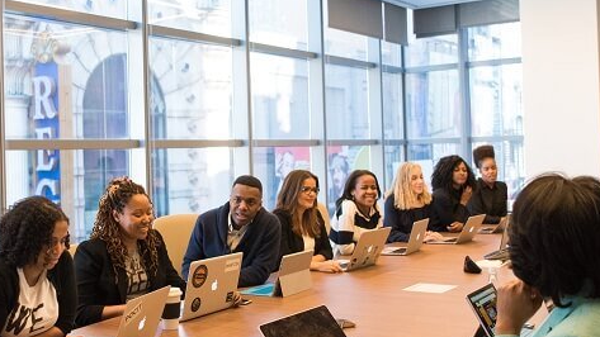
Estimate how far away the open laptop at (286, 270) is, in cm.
402.5
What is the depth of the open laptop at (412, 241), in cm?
553.9
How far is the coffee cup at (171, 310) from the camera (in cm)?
323.0
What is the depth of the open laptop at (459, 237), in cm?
603.5
